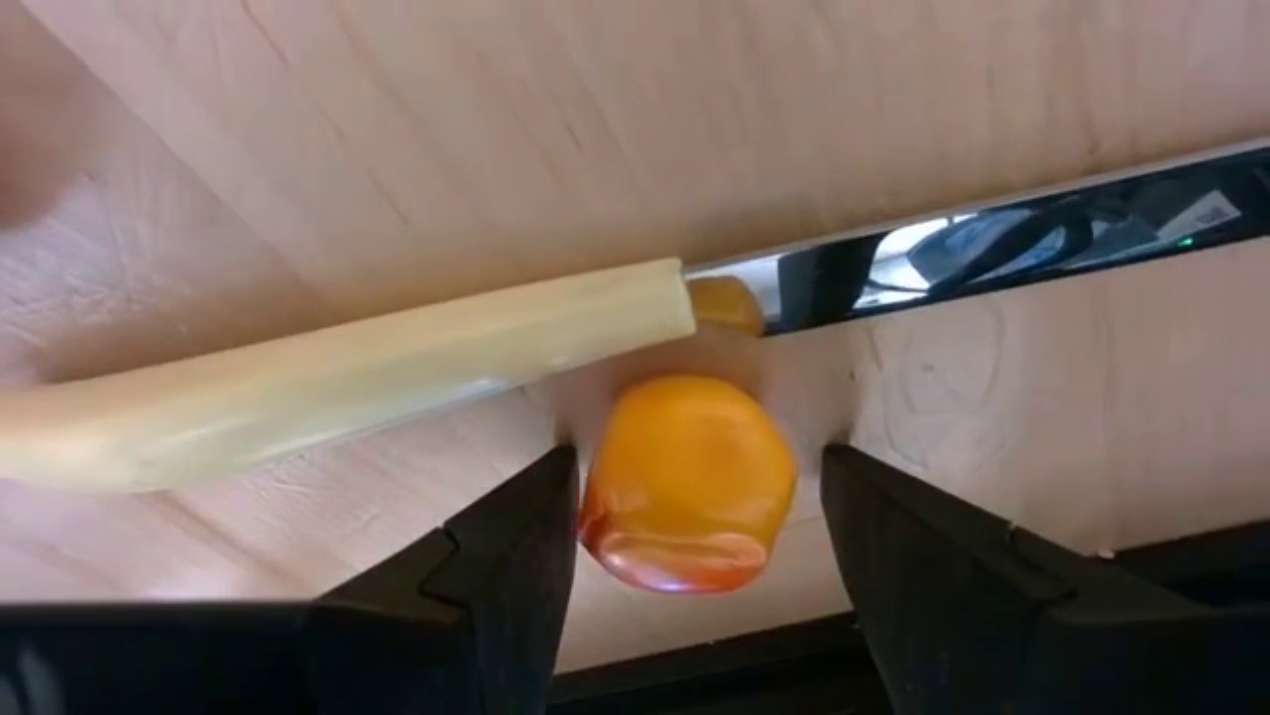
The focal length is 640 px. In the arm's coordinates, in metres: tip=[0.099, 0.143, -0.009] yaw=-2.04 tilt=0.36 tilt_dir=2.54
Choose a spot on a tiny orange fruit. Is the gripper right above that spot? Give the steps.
Tiny orange fruit: at (685, 483)
Going straight down, the gripper lands at: (699, 472)
Offset right in the image ≈ -0.004 m
Offset up in the image ≈ 0.016 m
Image right, in the arm's axes = (cos(yaw), sin(yaw)) = (cos(-2.04), sin(-2.04)) = (-0.452, -0.892)
Image up, in the arm's axes = (-sin(yaw), cos(yaw)) = (0.892, -0.452)
Move = offset right × image right + offset up × image up = -0.004 × (-0.452, -0.892) + 0.016 × (0.892, -0.452) = (0.016, -0.004) m
New position = tip + move = (0.099, 0.143) + (0.016, -0.004) = (0.115, 0.139) m
Length of the move = √(0.016² + (-0.004)²) = 0.016 m
Lined up (within 0.02 m)? 0.016 < 0.02, so yes
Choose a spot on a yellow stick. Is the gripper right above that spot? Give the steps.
Yellow stick: at (340, 388)
Going straight down, the gripper lands at: (699, 472)
Offset right in the image ≈ -0.046 m
Offset up in the image ≈ 0.031 m
Image right, in the arm's axes = (cos(yaw), sin(yaw)) = (cos(-2.04), sin(-2.04)) = (-0.452, -0.892)
Image up, in the arm's axes = (-sin(yaw), cos(yaw)) = (0.892, -0.452)
Move = offset right × image right + offset up × image up = -0.046 × (-0.452, -0.892) + 0.031 × (0.892, -0.452) = (0.048, 0.027) m
New position = tip + move = (0.099, 0.143) + (0.048, 0.027) = (0.147, 0.170) m
Length of the move = √(0.048² + 0.027²) = 0.055 m
Lined up (within 0.02 m)? 0.055 ≥ 0.02, so no
